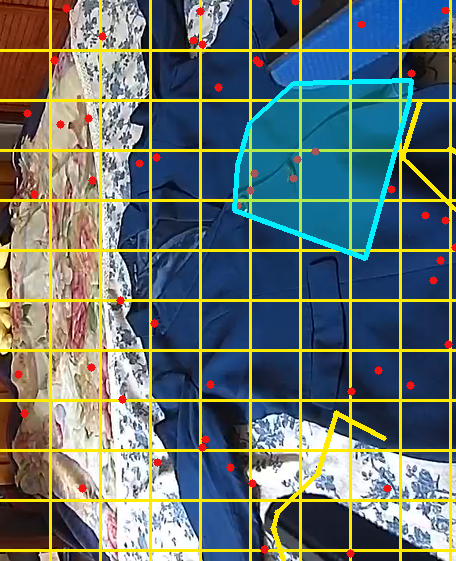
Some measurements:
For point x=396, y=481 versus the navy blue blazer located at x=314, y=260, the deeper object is the navy blue blazer located at x=314, y=260.
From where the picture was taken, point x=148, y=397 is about 80.2 centimetres away.
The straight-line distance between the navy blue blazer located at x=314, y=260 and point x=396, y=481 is 20.9 centimetres.
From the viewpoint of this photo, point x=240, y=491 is 53.6 centimetres away.
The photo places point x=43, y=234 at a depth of 159.9 centimetres.
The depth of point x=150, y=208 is 77.3 centimetres.
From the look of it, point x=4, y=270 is 178.2 centimetres from the camera.
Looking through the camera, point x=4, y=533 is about 122.0 centimetres away.
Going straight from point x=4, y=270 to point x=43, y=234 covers 33.2 centimetres.
